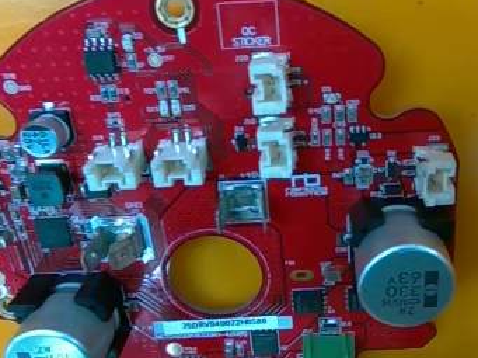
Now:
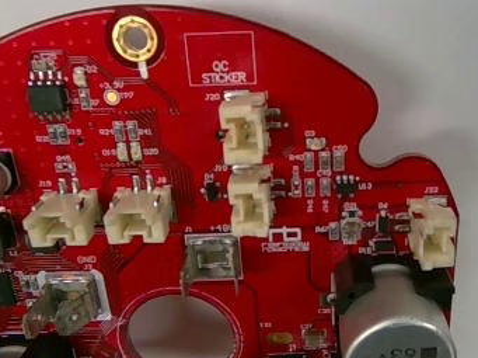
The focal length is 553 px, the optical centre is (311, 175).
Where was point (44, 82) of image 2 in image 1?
moved
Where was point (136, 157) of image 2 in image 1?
moved
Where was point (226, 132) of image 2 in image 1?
moved
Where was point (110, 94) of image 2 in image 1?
moved
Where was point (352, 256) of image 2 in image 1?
moved
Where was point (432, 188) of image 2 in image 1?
moved
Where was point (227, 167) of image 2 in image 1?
moved
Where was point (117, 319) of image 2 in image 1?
moved
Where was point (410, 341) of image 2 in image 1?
moved
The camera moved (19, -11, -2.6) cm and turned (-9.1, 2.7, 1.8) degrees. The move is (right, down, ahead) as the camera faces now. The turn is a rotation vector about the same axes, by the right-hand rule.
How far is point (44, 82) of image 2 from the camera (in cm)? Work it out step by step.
Same point in image 1: it moved, so can't triangulate
Estimated depth ≈ 7.9 cm
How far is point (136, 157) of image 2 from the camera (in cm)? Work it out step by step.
Same point in image 1: it moved, so can't triangulate
Estimated depth ≈ 8.4 cm
